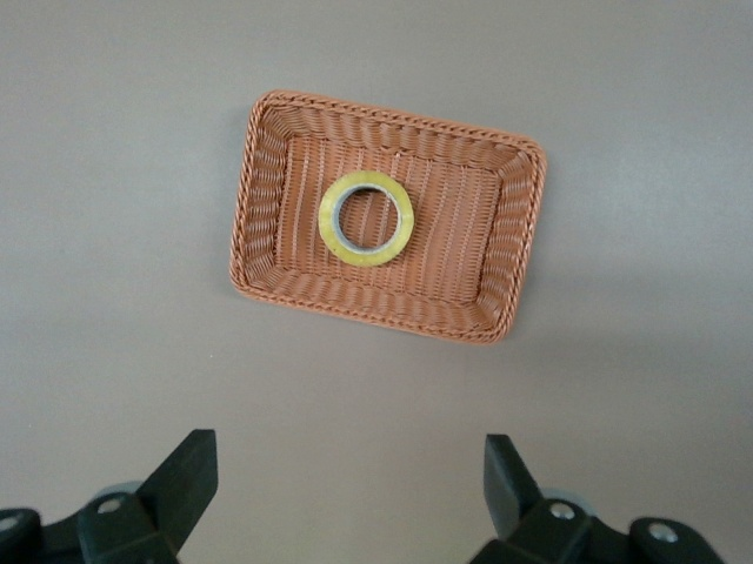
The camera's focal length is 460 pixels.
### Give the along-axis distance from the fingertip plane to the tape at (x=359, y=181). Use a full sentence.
In the pointing direction, the distance still to close between the jaws and the tape at (x=359, y=181) is 15.5 in.

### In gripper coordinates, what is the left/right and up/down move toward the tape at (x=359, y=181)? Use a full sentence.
The sideways and vertical offset from the gripper's axis to the tape at (x=359, y=181) is 0.6 in left and 6.1 in up.

